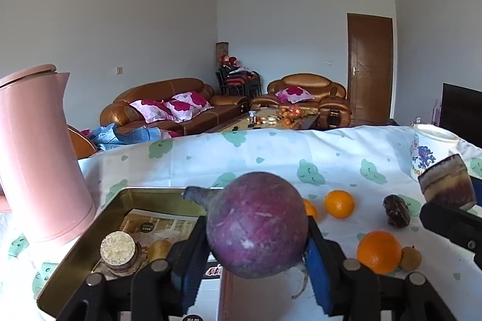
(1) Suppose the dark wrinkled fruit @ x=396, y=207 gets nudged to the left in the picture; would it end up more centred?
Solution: Yes.
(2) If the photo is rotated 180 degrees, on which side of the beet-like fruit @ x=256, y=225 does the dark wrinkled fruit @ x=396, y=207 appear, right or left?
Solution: Left.
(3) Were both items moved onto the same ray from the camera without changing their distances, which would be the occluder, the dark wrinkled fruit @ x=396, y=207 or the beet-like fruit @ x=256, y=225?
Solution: The beet-like fruit.
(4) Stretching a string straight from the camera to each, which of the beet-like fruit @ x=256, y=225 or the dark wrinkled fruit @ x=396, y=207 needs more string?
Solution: The dark wrinkled fruit.
